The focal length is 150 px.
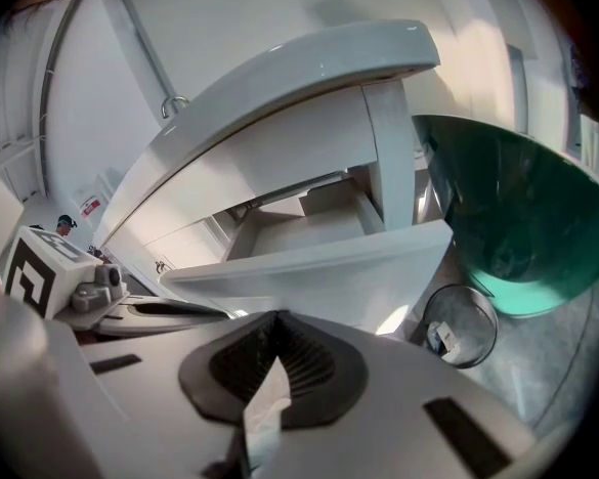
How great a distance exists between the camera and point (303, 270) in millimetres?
109

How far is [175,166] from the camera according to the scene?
0.150m

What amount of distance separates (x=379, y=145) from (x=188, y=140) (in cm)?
21.2

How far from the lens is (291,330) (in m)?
0.091

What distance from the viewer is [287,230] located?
0.328 metres

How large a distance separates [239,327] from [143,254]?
51.6 centimetres

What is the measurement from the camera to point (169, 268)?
368mm

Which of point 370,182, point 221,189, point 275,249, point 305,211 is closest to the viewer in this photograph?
point 221,189

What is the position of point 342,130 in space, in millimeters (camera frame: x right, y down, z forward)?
(50, -120, 149)

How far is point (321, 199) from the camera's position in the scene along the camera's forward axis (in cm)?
31.6

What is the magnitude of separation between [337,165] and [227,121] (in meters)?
0.130

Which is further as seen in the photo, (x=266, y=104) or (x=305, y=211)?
(x=305, y=211)

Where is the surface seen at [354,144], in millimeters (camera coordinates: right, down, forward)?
(65, -108, 158)

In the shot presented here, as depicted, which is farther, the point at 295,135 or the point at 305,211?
the point at 305,211

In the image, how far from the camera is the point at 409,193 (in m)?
0.187

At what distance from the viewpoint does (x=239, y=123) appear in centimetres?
13.0

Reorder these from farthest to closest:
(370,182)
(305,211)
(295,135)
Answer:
(305,211) → (370,182) → (295,135)

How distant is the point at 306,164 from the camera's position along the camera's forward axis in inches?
7.05

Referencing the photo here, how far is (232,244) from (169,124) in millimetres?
211

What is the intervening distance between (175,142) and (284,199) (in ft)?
0.730

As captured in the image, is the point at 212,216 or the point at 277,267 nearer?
the point at 277,267

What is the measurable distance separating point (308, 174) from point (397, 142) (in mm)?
113

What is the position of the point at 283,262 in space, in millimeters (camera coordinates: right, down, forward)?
(-12, 17, 112)
